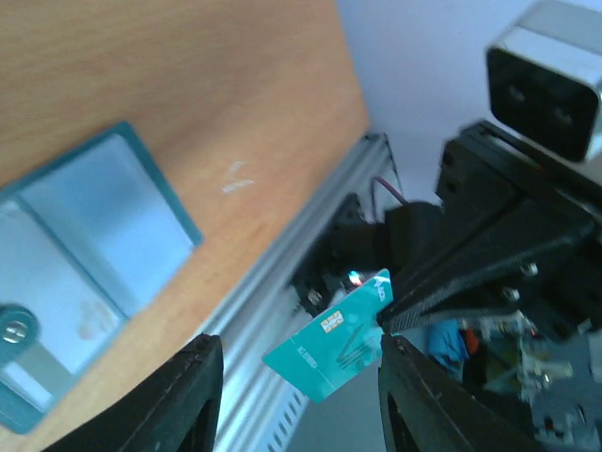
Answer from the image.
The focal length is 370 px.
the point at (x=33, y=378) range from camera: 182 millimeters
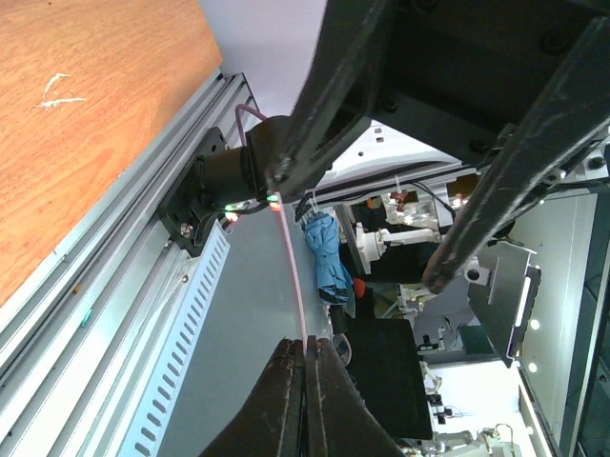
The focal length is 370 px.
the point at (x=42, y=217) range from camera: 245 millimeters
